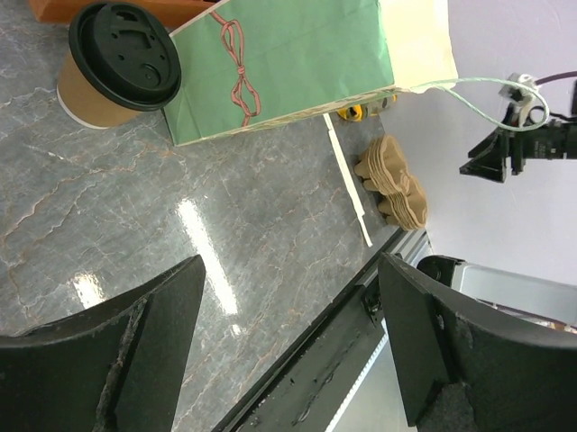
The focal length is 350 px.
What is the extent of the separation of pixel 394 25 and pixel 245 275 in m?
0.324

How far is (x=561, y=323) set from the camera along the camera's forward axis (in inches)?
20.17

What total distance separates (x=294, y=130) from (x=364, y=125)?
27.1 cm

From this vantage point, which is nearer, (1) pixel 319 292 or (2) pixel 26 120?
(2) pixel 26 120

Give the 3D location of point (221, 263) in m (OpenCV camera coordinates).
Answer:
(-0.088, 0.056, 0.430)

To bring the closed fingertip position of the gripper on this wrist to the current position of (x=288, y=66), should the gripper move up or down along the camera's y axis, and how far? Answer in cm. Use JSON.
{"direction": "up", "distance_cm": 14.4}

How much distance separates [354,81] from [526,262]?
817mm

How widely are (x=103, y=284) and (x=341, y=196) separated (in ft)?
1.463

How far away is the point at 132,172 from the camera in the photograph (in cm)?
36.7

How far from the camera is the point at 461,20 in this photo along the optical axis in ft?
2.491

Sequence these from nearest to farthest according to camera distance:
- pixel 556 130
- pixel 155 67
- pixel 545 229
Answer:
pixel 155 67, pixel 556 130, pixel 545 229

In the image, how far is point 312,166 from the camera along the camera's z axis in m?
0.615

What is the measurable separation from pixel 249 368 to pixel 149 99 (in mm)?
323

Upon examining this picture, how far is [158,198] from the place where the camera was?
0.383m

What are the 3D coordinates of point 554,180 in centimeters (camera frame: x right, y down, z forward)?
(57.0, -8.1, 76.5)

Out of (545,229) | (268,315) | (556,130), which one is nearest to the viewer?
(268,315)

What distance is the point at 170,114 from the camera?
1.298 feet

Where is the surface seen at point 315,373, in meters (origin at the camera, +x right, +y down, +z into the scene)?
(0.032, 0.230, 0.519)

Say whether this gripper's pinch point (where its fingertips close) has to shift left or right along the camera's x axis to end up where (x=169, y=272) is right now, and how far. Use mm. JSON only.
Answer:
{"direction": "left", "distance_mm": 40}

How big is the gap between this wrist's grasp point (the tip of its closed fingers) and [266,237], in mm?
351

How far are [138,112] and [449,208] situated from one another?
0.809 metres

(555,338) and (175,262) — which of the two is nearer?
(555,338)

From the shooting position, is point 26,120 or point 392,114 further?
point 392,114

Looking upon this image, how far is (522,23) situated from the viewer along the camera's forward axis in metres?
0.704

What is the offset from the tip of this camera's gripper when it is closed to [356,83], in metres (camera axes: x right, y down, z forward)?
(0.049, -0.119, 0.114)

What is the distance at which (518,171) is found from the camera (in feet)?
1.925

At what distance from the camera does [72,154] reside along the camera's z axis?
1.068ft
